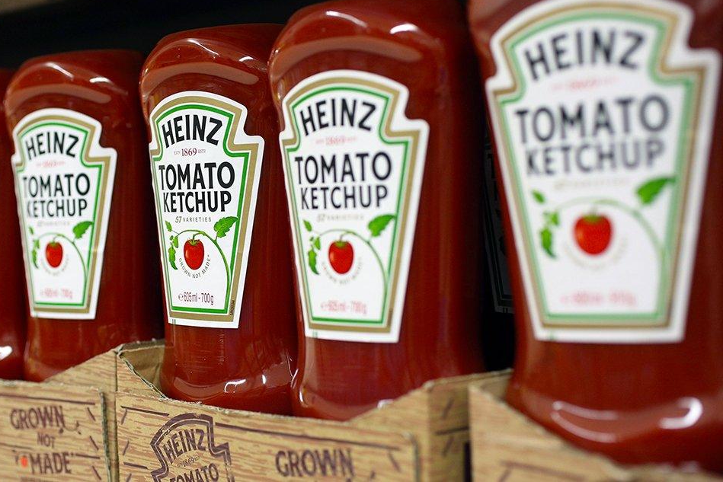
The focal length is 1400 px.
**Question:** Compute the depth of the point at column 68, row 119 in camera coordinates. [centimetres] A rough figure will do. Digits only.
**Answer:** 72

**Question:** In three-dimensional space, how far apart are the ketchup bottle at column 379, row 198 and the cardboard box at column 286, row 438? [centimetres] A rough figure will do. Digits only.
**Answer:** 11

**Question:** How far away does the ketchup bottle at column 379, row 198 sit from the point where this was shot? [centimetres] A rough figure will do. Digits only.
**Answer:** 59

